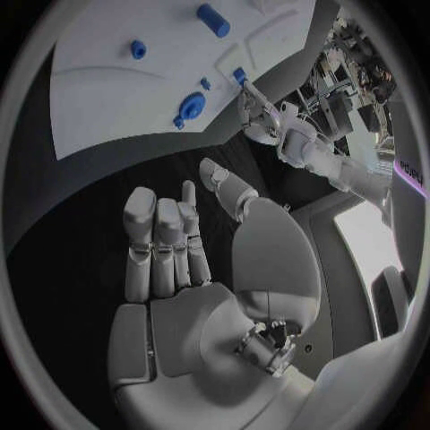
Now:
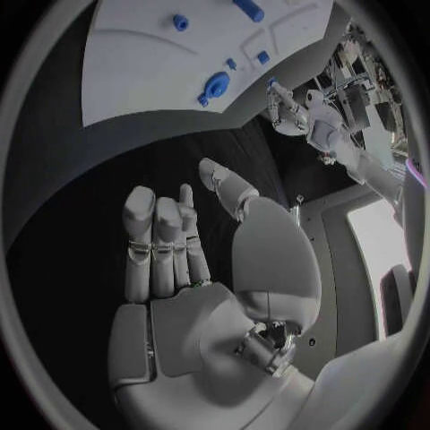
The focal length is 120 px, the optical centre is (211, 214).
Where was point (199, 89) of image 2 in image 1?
[173, 111]
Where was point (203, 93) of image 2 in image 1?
[178, 115]
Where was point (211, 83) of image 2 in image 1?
[186, 105]
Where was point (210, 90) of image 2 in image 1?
[185, 112]
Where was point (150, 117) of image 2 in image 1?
[127, 144]
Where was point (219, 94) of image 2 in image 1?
[196, 115]
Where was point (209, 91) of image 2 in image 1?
[184, 113]
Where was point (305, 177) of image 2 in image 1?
[291, 186]
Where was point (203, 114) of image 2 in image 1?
[182, 134]
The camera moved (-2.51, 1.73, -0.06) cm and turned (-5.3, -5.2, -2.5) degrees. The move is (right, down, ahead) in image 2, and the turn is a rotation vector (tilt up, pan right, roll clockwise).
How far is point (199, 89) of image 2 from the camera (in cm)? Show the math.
Match in image 1: (173, 111)
Lens distortion: too large to triangulate
Estimated depth ≈ 19.7 cm
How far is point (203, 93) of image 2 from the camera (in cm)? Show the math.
Match in image 1: (178, 115)
Lens distortion: too large to triangulate
Estimated depth ≈ 21.5 cm
